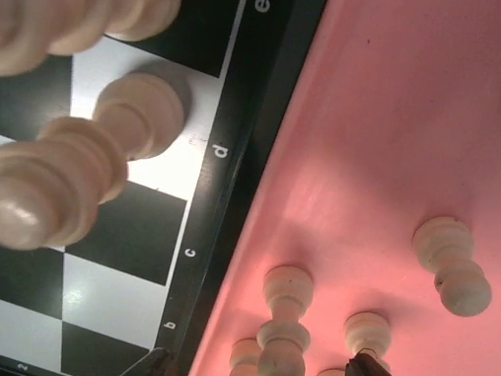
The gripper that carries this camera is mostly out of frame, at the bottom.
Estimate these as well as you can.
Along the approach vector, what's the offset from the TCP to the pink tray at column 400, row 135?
Around 1.1 in to go.
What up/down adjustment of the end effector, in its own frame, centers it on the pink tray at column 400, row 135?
Move the gripper 2.1 in up.
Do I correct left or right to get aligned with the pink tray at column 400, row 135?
Right, no doubt.
